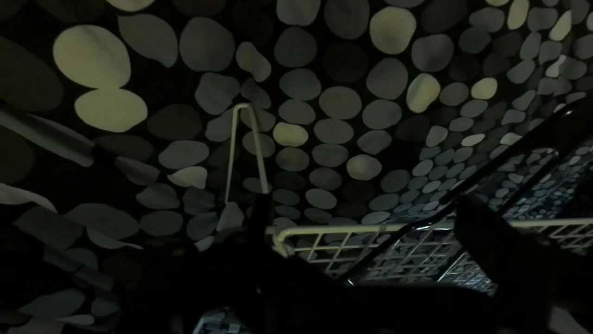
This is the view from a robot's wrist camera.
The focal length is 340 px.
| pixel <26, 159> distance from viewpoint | 32.3 centimeters |
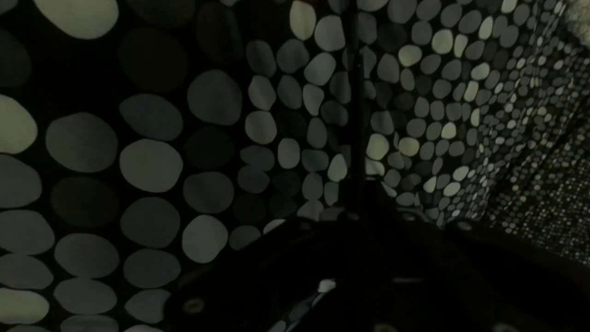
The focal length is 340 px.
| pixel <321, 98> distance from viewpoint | 30.2 centimeters |
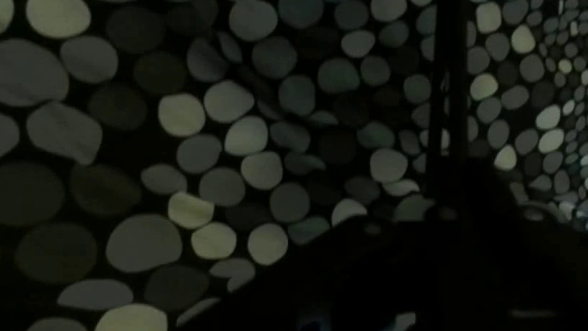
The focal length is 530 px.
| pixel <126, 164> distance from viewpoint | 34.0 centimeters |
